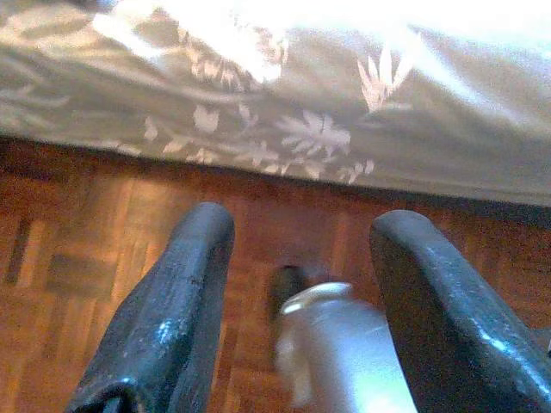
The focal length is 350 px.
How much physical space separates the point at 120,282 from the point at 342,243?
434mm

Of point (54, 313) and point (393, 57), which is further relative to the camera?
point (54, 313)

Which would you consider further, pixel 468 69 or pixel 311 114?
pixel 311 114

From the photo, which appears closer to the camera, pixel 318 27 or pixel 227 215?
pixel 227 215

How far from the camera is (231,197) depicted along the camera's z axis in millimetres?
668

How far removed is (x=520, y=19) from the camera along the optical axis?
24.6 cm

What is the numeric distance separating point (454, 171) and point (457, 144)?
0.186ft

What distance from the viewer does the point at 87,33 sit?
0.279 metres

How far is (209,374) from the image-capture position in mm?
71

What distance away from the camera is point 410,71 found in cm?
26.4

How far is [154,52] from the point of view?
0.282m

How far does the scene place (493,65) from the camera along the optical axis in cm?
25.5

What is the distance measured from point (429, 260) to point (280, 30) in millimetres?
243

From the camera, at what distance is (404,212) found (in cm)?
9.6

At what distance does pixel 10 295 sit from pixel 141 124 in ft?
1.805

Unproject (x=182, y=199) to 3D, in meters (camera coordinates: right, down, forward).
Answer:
(-0.184, -0.015, 0.669)

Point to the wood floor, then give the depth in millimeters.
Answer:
[104,232], 676 millimeters

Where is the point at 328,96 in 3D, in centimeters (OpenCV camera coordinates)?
(4.2, -9.1, 28.6)
